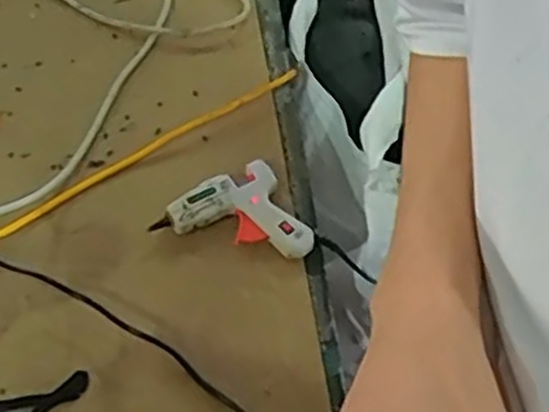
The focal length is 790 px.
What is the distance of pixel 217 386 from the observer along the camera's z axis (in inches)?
28.68

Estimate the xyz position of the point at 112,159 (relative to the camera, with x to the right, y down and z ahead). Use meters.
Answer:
(-0.177, -0.052, 0.862)

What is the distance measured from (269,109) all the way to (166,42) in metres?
0.164

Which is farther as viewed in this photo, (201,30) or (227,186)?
(201,30)

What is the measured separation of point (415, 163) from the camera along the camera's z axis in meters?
0.401

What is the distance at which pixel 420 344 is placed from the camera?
343 millimetres

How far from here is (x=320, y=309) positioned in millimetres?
761

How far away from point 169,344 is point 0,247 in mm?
197

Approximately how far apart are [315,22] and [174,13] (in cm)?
18.2

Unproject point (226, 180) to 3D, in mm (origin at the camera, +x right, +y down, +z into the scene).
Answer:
(-49, -27, 812)

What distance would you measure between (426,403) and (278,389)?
401 millimetres

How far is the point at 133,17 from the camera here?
98.4 cm

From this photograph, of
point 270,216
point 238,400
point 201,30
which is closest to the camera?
point 238,400

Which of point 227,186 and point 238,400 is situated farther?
point 227,186

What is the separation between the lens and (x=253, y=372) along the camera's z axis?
724mm

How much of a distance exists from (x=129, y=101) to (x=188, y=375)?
32.9 centimetres

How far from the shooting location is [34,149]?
88.0cm

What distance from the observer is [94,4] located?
3.248ft

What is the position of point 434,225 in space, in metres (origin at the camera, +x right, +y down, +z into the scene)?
(0.074, 0.008, 0.368)

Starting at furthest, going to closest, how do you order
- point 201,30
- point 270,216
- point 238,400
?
point 201,30, point 270,216, point 238,400

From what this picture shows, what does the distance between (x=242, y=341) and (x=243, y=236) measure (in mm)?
102

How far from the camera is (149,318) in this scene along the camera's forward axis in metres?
0.761

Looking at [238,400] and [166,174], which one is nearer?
[238,400]
